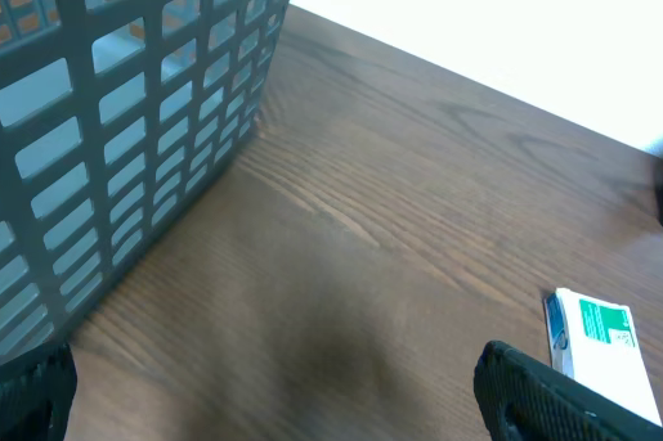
left or right from the jaws to the white-and-green carton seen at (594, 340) = right
the white-and-green carton along-axis offset from fingertips (inches) = 6.2
